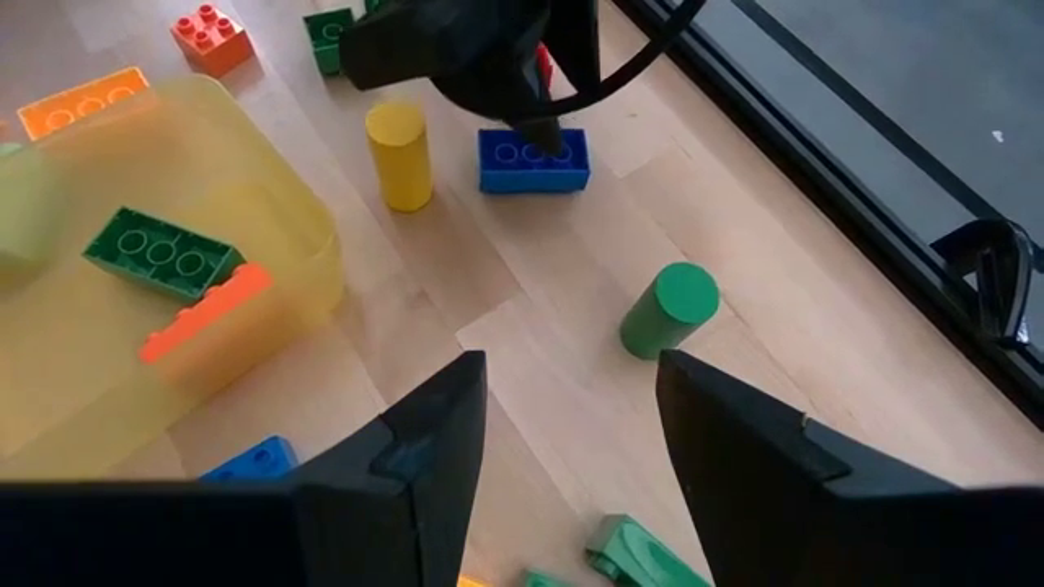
How much does the green studded bar @ x=160, y=253 measure along its longest side?
Answer:
6.8 cm
Estimate the distance from the camera to the green studded bar @ x=160, y=253.
Answer:
26.6 cm
How far should the jaws open to grab the upright yellow plastic cylinder @ x=400, y=155?
Answer:
2.7 cm
Give me a length estimate for the upright yellow plastic cylinder @ x=400, y=155.
Answer:
6.4 cm
Determine whether the green studded bar @ x=160, y=253 is narrower than 4.7 cm. (Y/N)
Answer:
Y
is the upright green cylinder @ x=669, y=310 thinner than 6 cm across
(Y/N)
Answer:
Y
